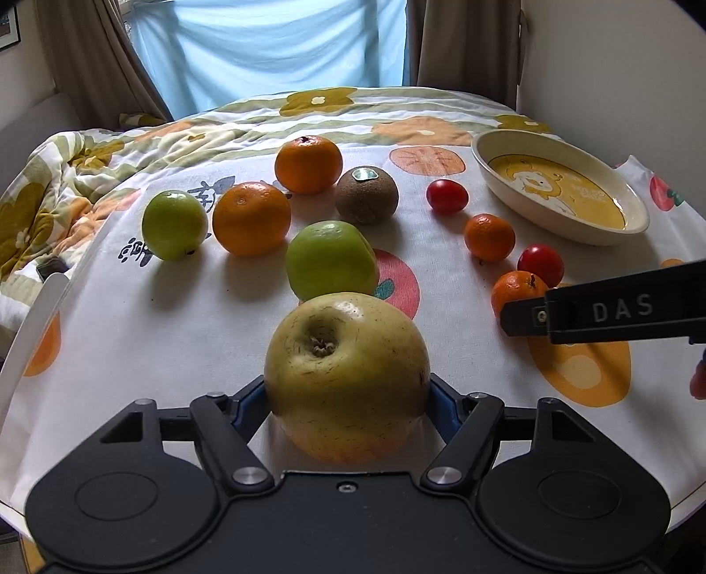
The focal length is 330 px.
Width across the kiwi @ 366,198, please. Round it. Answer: 5 centimeters.
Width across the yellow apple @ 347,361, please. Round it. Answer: 6 centimeters.
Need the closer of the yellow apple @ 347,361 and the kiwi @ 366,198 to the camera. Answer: The yellow apple.
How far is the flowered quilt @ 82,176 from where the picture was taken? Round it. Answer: 75 centimeters.
